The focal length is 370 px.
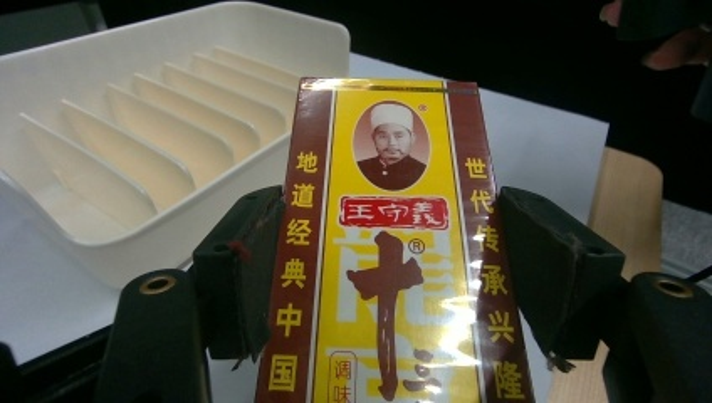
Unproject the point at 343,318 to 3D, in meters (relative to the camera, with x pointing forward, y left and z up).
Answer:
(0.075, 0.003, -0.024)

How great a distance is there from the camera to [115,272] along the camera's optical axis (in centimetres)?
18.4

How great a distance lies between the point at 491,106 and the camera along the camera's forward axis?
15.65 inches

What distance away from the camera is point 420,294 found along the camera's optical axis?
7.7 cm

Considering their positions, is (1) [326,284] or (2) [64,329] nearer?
(1) [326,284]

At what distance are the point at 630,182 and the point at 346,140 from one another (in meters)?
0.344

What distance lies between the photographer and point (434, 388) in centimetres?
6.9

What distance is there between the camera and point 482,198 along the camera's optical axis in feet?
0.296

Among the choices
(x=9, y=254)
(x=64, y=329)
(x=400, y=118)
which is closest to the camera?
(x=400, y=118)

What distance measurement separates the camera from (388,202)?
0.089 m

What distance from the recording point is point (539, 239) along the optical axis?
73 mm

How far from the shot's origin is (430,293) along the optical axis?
0.078 metres

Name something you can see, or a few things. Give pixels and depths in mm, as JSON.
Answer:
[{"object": "yellow-and-red box", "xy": [390, 252], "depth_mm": 82}]

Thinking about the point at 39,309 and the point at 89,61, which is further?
the point at 89,61

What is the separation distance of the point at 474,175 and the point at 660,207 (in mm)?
314

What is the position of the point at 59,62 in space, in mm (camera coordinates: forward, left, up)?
(233, 191, 89)

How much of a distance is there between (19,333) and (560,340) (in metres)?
0.245

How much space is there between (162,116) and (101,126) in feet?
0.114
